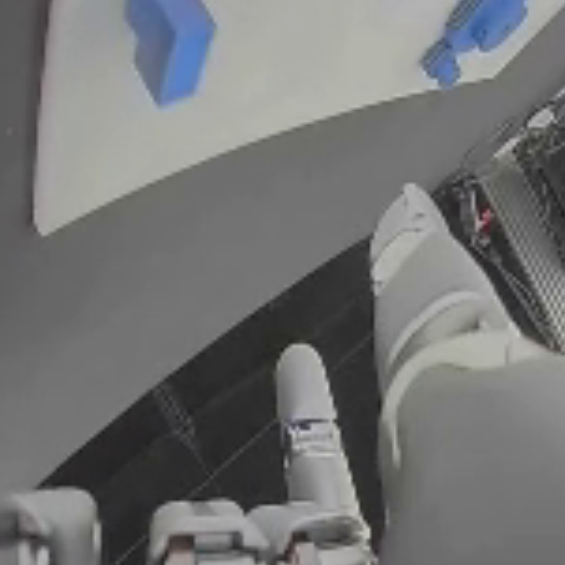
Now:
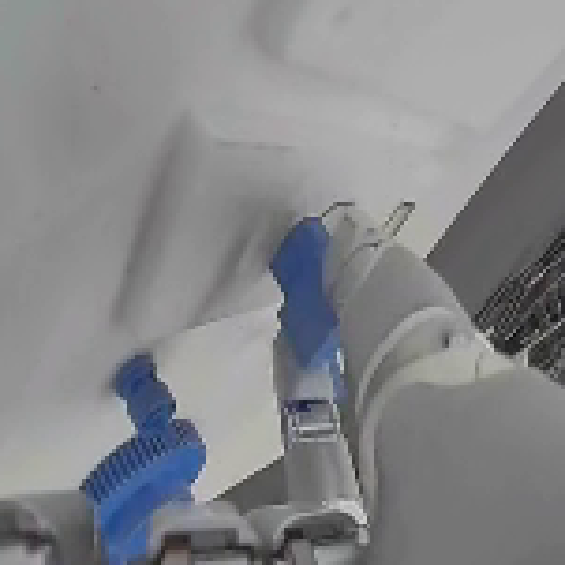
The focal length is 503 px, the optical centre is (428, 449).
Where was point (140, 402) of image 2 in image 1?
out of view
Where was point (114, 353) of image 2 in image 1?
out of view
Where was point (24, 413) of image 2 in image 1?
out of view
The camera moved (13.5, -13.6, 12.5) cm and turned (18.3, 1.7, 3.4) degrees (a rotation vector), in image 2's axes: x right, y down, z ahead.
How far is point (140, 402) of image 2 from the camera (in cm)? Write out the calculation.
Match in image 1: out of view, so can't triangulate
Depth by eye ≈ 13.1 cm
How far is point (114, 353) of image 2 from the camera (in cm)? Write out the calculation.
Match in image 1: out of view, so can't triangulate
Depth by eye ≈ 12.2 cm
